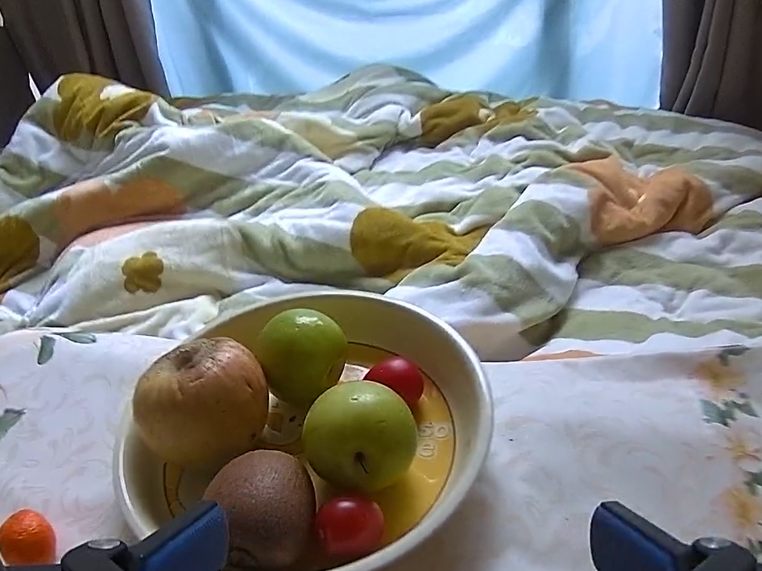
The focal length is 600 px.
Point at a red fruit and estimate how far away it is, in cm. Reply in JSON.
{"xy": [349, 523], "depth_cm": 24.9}
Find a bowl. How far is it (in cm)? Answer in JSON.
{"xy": [457, 414], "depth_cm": 31.5}
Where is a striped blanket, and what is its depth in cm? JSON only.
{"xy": [546, 225], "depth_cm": 70.1}
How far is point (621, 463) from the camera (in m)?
0.295
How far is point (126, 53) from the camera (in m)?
1.284
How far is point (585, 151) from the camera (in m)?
0.875
